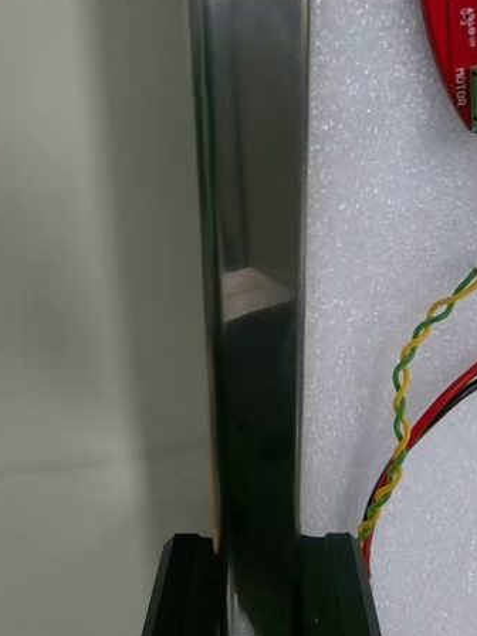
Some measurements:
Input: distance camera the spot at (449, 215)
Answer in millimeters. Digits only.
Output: 119
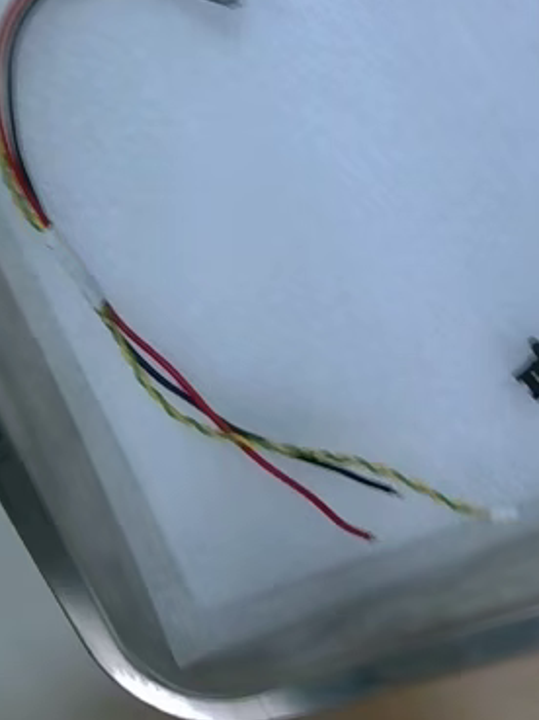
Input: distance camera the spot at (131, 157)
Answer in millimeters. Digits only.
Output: 194
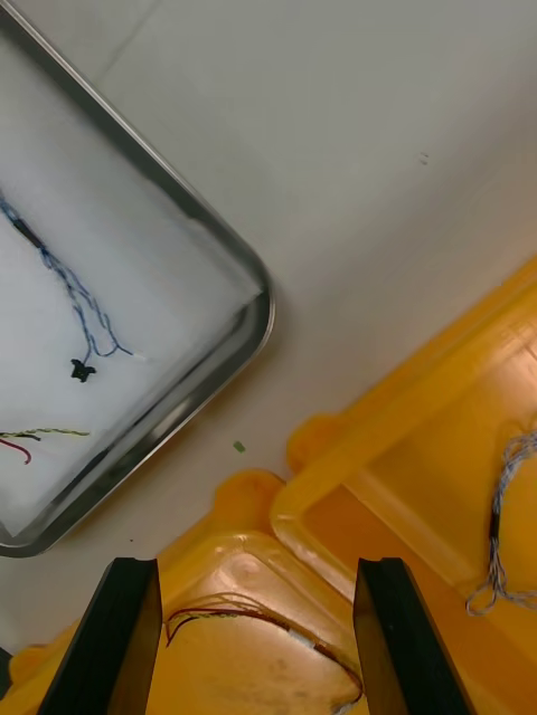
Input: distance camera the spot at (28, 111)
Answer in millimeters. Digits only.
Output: 221
